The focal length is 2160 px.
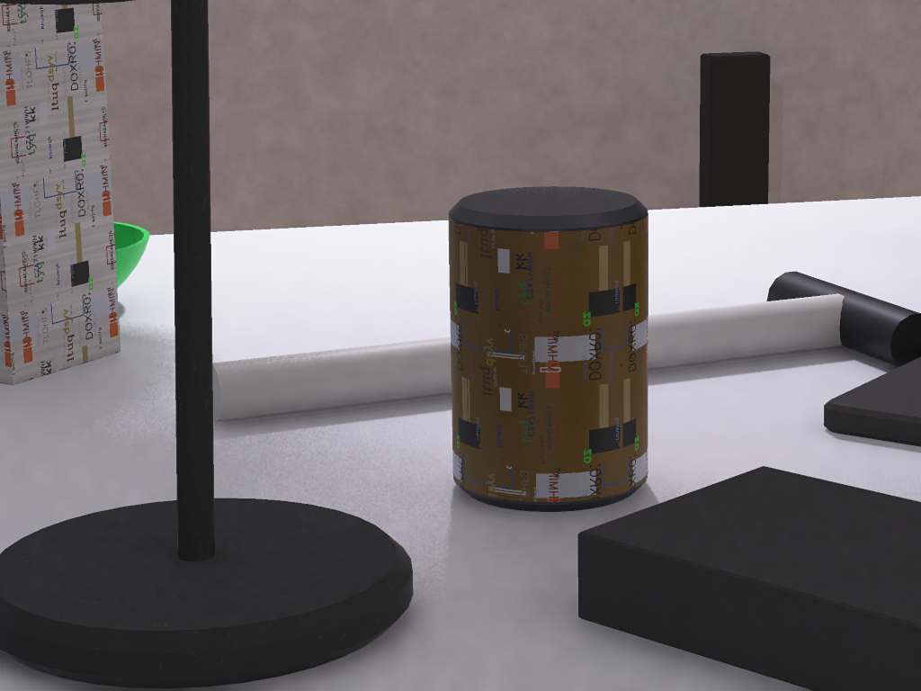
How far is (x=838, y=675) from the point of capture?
0.617 metres

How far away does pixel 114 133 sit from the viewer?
13.499 ft

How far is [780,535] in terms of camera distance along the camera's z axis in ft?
2.202

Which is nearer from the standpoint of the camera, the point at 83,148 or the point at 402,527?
the point at 402,527

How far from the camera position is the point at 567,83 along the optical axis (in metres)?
4.159

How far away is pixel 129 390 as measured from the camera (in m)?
0.979

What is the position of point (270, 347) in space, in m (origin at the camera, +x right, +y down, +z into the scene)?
(-0.093, 0.001, 1.057)

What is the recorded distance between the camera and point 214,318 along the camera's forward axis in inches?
44.21

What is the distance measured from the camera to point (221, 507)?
746 millimetres

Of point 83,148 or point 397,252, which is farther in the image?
point 397,252

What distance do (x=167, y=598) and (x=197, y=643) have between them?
0.107 ft

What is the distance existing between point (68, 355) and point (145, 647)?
41.2 centimetres

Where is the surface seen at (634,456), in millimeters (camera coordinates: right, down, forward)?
(64, 41, 801)

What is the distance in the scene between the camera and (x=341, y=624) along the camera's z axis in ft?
2.125

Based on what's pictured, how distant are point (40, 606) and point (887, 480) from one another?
33.7 cm

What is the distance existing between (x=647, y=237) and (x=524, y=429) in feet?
0.276

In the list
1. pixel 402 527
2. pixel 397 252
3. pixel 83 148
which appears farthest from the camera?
pixel 397 252

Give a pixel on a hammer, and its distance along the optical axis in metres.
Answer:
[671,344], 0.988 metres
